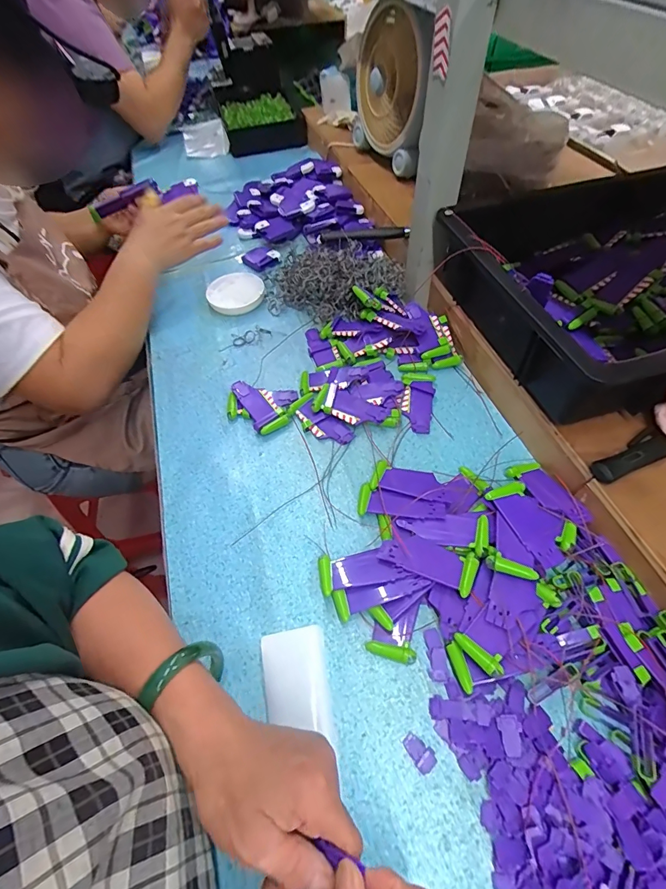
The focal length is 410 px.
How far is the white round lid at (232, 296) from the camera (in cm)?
65.8
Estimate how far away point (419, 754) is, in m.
0.320
